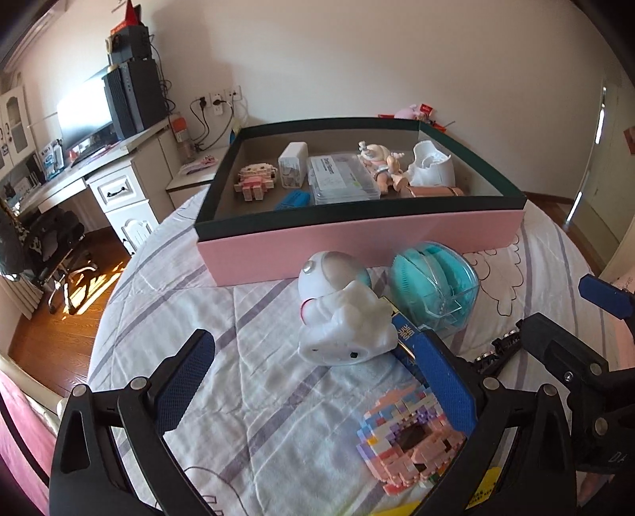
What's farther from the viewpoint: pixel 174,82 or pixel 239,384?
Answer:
pixel 174,82
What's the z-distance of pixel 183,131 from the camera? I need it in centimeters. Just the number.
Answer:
101.2
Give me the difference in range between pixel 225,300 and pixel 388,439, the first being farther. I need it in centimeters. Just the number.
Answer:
8.5
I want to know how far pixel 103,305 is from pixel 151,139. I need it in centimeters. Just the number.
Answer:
97.1
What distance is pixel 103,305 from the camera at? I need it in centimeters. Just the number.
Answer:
102.8
